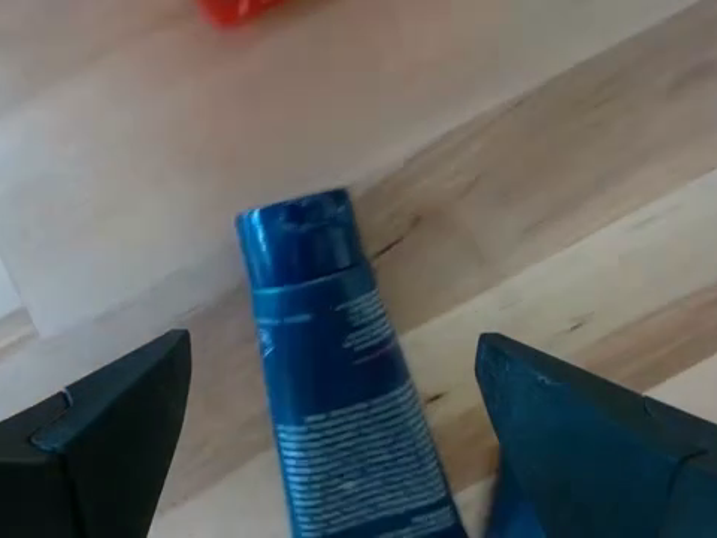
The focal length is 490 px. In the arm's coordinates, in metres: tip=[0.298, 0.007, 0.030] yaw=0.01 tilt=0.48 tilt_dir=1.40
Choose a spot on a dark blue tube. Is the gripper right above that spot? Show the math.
Dark blue tube: at (332, 372)
Spot straight below the gripper: (330, 358)
Gap right in the picture ≈ 0.001 m
Gap up in the picture ≈ -0.004 m
Picture right, in the arm's axes = (cos(yaw), sin(yaw)) = (cos(0.01), sin(0.01)) = (1.000, 0.010)
Picture up, in the arm's axes = (-sin(yaw), cos(yaw)) = (-0.010, 1.000)
Move = gap right × picture right + gap up × picture up = 0.001 × (1.000, 0.010) + (-0.004) × (-0.010, 1.000) = (0.001, -0.004) m
Target = tip + move = (0.298, 0.007) + (0.001, -0.004) = (0.299, 0.003) m
Distance to move = √(0.001² + (-0.004)²) = 0.004 m
Lined up (within 0.02 m)? 0.004 < 0.02, so yes
